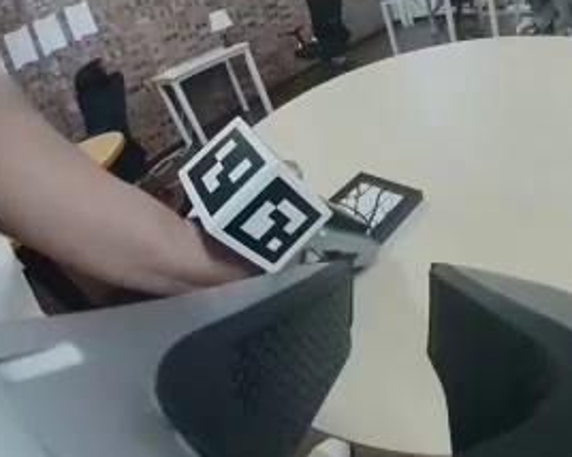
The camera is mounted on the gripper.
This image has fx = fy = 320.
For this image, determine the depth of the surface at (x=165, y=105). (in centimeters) Close to 263.6 cm.
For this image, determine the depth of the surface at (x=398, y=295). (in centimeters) Close to 30.7 cm.
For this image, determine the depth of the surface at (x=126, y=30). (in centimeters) Close to 224.7 cm.
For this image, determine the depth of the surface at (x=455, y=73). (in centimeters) Close to 58.1 cm.
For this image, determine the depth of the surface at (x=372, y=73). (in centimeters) Close to 77.5 cm.
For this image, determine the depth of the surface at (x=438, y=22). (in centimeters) Close to 302.6 cm.
